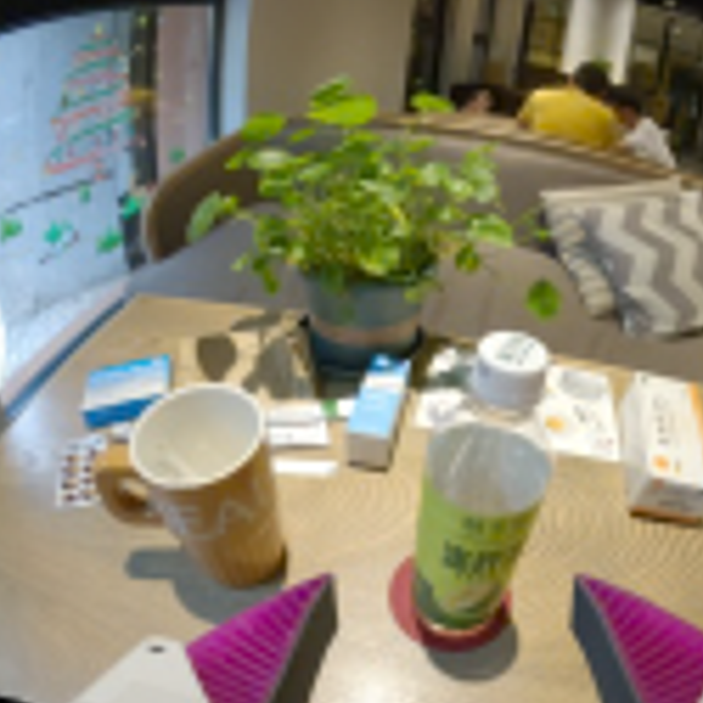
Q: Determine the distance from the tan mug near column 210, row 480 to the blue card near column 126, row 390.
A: 11.0 inches.
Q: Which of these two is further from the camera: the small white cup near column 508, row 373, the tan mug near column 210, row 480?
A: The tan mug.
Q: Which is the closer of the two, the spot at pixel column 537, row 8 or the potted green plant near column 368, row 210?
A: The potted green plant near column 368, row 210.
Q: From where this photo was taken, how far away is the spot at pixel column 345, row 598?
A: 12.7 inches.
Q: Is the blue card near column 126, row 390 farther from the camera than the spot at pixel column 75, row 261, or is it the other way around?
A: The spot at pixel column 75, row 261.
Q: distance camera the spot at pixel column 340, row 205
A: 17.5 inches.
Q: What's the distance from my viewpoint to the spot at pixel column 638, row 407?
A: 16.6 inches.
